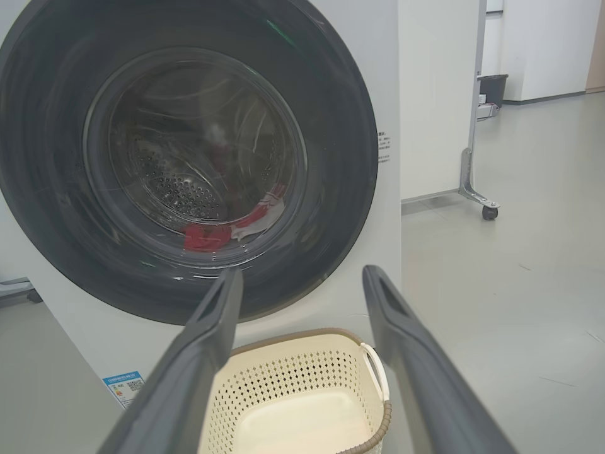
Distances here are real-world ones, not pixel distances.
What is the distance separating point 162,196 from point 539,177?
159.8 cm

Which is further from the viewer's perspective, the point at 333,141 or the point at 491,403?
the point at 491,403

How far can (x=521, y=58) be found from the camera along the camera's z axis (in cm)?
266.6

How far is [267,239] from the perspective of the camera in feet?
1.605

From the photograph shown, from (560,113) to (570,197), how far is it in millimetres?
1860

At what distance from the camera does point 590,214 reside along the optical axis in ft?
3.454

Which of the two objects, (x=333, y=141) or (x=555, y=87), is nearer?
(x=333, y=141)

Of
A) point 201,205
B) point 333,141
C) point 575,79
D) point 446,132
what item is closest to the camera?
point 333,141

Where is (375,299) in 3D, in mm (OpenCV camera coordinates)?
(21, 22, 90)

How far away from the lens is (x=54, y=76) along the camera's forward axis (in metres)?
0.332

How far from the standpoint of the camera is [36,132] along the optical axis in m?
0.349

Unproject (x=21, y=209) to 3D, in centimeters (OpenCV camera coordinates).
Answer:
(-34.2, -2.2, 36.2)

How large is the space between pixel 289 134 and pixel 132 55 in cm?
20.6

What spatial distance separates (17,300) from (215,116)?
1.198 m

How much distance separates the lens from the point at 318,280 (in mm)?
470

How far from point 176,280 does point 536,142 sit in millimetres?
2245

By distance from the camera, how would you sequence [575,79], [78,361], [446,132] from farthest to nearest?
[575,79], [446,132], [78,361]

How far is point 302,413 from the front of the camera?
1.809ft

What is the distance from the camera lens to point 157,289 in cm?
43.8

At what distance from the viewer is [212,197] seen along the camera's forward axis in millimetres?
493

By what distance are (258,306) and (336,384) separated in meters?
0.247

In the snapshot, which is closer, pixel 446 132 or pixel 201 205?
pixel 201 205

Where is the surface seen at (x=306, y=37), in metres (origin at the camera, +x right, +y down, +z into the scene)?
(0.005, -0.211, 0.353)
